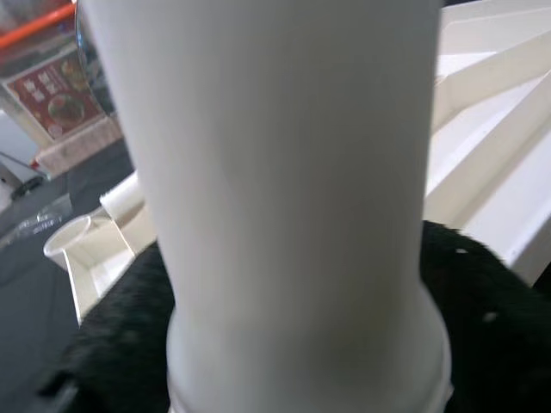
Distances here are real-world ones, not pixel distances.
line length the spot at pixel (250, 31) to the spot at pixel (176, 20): 1 cm
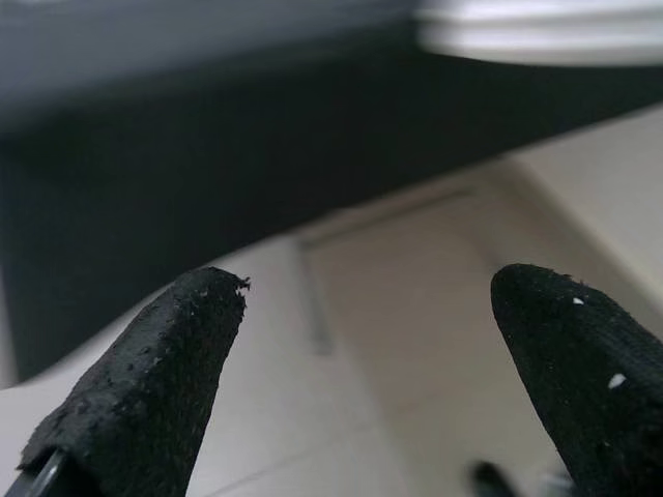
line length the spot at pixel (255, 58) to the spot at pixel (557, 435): 18 cm
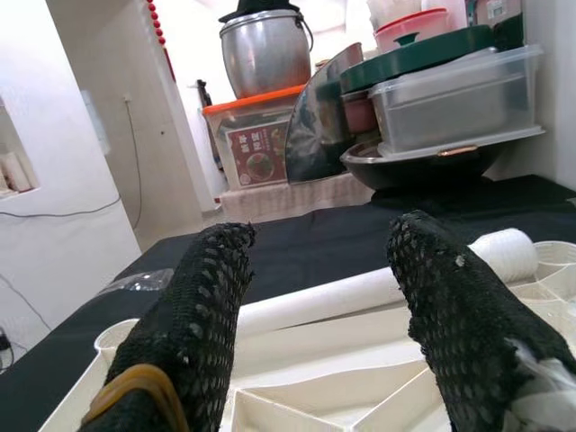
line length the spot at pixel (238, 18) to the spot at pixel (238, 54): 9 cm
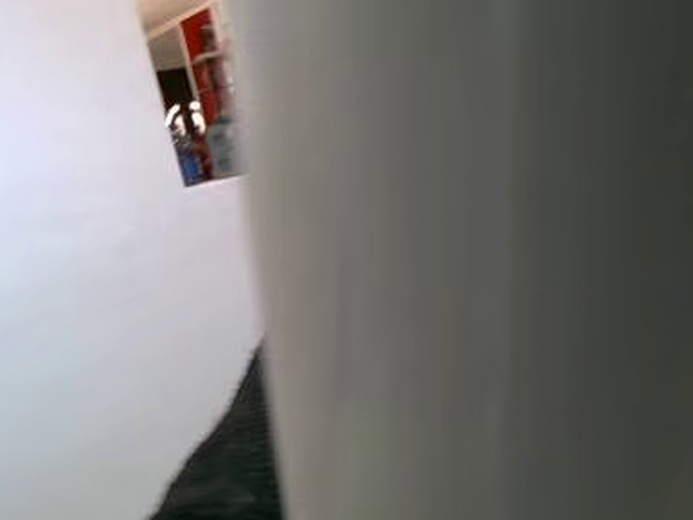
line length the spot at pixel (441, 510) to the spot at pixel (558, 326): 2 cm
